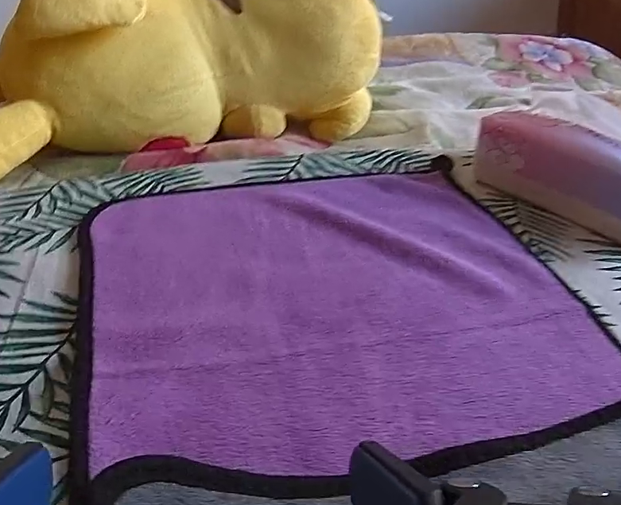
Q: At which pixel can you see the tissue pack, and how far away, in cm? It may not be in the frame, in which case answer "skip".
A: column 572, row 182, 42.2 cm
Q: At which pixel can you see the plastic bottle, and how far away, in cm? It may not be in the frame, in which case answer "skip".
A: skip
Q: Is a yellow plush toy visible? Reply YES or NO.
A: YES
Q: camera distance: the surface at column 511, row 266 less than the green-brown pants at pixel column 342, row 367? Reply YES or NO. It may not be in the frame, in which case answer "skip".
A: skip
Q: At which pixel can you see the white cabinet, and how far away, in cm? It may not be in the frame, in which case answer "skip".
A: skip
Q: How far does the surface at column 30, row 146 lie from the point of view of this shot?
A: 46.4 cm
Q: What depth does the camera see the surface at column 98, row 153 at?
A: 51.9 cm
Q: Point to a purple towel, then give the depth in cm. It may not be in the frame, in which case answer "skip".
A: column 300, row 312, 30.6 cm
